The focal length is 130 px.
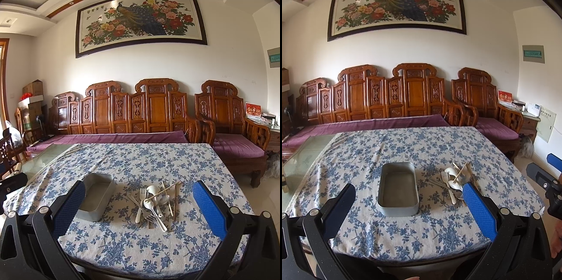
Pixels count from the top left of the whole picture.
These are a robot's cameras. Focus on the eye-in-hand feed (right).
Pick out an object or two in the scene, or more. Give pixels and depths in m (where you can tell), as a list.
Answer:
- small box (283, 178)
- blue-flowered tablecloth (388, 151): 0.676 m
- empty grey metal tin (398, 189): 0.448 m

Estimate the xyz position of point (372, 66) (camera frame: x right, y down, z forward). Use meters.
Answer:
(-0.561, -0.879, 1.321)

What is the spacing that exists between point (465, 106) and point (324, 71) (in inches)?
70.55

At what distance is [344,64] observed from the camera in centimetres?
126.1

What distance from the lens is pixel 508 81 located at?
5.236 feet

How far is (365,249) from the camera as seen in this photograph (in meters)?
0.24

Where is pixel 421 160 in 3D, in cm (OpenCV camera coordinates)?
(-0.1, 9.5, 61.5)

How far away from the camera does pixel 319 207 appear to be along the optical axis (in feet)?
1.01

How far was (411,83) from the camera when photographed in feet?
4.78

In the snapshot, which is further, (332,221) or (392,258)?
(392,258)

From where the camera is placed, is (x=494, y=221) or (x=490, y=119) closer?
(x=494, y=221)

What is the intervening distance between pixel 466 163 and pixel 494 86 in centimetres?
156.1

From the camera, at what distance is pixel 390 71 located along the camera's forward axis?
1415 mm

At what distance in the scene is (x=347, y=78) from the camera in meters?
1.31

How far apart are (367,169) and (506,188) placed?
61.0 centimetres

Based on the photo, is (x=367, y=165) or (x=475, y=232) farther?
(x=367, y=165)

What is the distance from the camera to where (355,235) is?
0.878ft

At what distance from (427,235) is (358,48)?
6.064 feet
